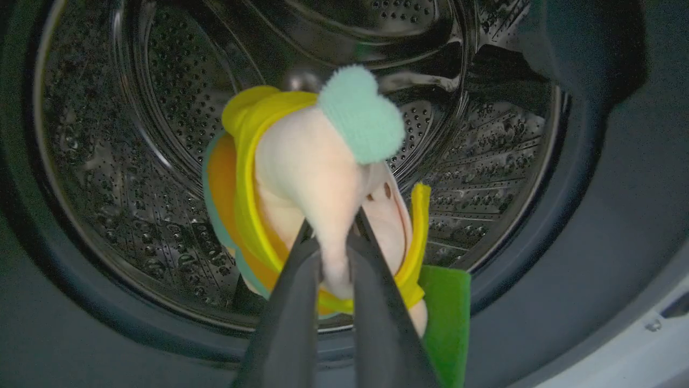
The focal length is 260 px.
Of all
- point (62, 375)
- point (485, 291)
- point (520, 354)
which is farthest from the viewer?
point (485, 291)

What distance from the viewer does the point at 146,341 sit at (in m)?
0.17

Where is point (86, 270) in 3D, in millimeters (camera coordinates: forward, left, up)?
(154, 154, -51)

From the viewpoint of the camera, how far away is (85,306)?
0.14m

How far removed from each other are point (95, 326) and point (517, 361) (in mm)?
262

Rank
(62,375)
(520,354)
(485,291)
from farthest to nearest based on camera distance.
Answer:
(485,291) > (520,354) > (62,375)

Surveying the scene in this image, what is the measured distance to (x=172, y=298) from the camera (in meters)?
0.21

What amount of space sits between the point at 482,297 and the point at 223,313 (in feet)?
0.71

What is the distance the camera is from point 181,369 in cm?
17.7

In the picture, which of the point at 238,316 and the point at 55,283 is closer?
the point at 55,283

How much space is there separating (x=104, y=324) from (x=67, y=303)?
26 mm

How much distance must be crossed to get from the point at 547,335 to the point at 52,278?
0.29 m

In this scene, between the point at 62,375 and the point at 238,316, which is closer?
the point at 62,375

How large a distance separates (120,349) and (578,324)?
0.910 feet

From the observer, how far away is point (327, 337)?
0.23 meters

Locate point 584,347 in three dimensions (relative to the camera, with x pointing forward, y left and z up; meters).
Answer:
(0.144, -0.142, -0.094)

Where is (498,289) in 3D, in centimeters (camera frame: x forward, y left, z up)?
(20.0, -12.2, -8.0)

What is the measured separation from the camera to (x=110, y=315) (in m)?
0.16

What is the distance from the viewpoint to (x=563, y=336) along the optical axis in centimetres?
15.4

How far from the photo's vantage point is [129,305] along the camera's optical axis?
174 millimetres

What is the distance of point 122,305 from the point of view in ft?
0.56

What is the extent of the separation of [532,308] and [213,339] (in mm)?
239

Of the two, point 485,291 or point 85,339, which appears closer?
point 85,339
